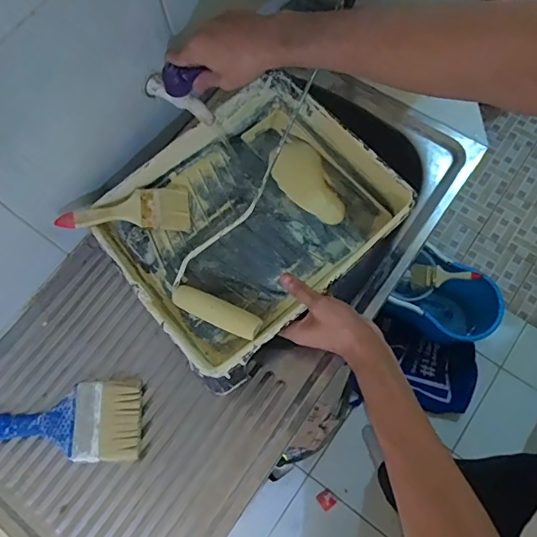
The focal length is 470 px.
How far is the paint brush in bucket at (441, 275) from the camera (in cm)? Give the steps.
Opposite edges: (410, 271), (481, 277)
Physical span across the line of sight ≈ 19.7 cm
Apparent span = √((481 - 410)² + (277 - 271)²) = 71 px
Distance from the camera = focal length · physical span / apparent span = 470 · 19.7 / 71 = 130.4 cm
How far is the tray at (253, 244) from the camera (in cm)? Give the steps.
Opposite edges: (145, 308), (349, 131)
Physical span across the line of sight ≈ 35.4 cm
Apparent span = √((349 - 145)² + (308 - 131)²) = 270 px
Distance from the camera = focal length · physical span / apparent span = 470 · 35.4 / 270 = 61.6 cm
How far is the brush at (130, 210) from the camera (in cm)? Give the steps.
Opposite edges: (54, 221), (191, 224)
Physical span across the line of sight ≈ 17.8 cm
Apparent span = √((191 - 54)² + (224 - 221)²) = 137 px
Distance from the camera = focal length · physical span / apparent span = 470 · 17.8 / 137 = 61.1 cm
